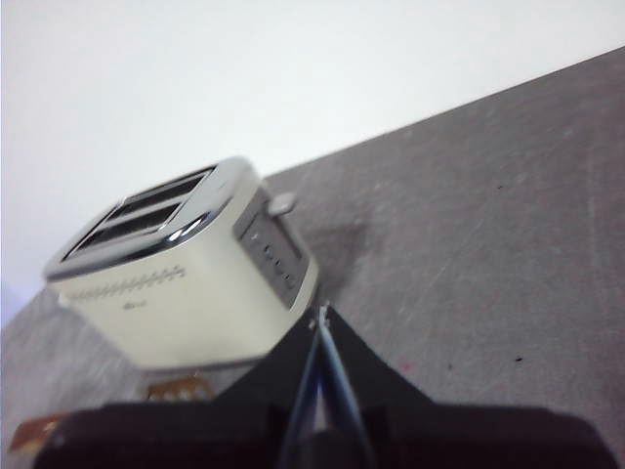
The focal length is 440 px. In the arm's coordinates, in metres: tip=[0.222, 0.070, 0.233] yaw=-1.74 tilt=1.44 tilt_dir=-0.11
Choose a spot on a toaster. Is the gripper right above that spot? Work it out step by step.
Toaster: at (191, 274)
Spot straight below the gripper: below the picture
Offset right in the picture ≈ -0.157 m
Offset up in the picture ≈ 0.228 m
Picture right, in the arm's axes = (cos(yaw), sin(yaw)) = (cos(-1.74), sin(-1.74)) = (-0.168, -0.986)
Picture up, in the arm's axes = (-sin(yaw), cos(yaw)) = (0.986, -0.168)
Move = offset right · picture right + offset up · picture up = -0.157 · (-0.168, -0.986) + 0.228 · (0.986, -0.168) = (0.251, 0.116) m
Target = tip + move = (0.222, 0.070) + (0.251, 0.116) = (0.473, 0.186) m
Distance to move = √(0.251² + 0.116²) = 0.277 m
Lined up (within 0.02 m)? 0.277 ≥ 0.02, so no
